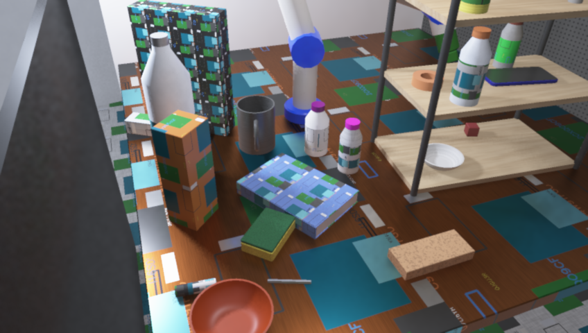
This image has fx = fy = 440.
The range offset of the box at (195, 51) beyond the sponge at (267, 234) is 202 millimeters.
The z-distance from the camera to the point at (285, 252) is 786 millimeters.
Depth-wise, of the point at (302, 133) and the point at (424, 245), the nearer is the point at (424, 245).
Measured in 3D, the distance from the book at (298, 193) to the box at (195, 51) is 398 millimeters.
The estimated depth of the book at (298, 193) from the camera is 873 millimeters.
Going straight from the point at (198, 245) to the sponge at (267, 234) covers 128 millimeters.
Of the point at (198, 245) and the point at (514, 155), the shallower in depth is the point at (198, 245).
